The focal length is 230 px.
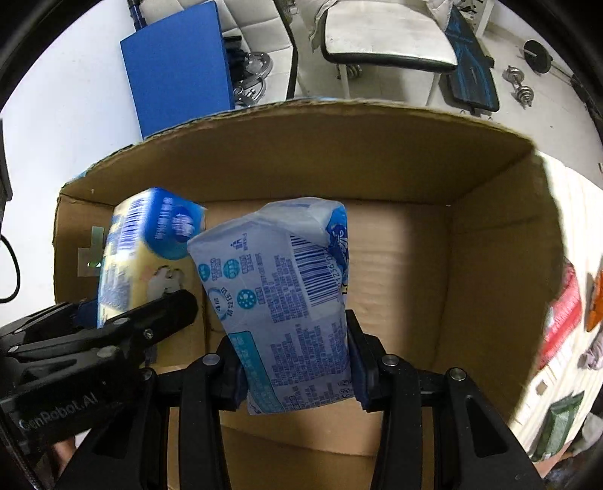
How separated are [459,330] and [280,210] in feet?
0.43

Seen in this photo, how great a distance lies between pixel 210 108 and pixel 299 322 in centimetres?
59.5

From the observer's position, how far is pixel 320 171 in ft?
0.38

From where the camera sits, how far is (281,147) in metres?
0.09

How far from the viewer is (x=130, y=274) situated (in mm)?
96

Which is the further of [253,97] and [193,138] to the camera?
[253,97]

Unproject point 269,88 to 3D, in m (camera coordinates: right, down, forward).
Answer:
(-0.082, -0.448, 0.502)

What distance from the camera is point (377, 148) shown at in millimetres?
86

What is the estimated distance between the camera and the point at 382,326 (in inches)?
6.27

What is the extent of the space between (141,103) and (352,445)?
83.3cm

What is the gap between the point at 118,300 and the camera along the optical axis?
0.303 feet

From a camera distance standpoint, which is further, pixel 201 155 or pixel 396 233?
pixel 396 233

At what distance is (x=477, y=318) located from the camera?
0.325 feet

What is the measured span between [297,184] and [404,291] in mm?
106

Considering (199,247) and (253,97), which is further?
(253,97)

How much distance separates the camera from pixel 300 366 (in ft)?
0.25

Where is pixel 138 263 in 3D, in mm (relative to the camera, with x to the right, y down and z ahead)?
(-84, 4, 99)

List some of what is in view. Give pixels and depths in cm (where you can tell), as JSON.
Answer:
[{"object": "green packet", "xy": [560, 418]}, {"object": "pale blue tissue pack", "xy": [287, 297], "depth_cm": 7.5}, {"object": "red packet", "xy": [560, 313]}, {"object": "striped bench", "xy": [558, 361]}]
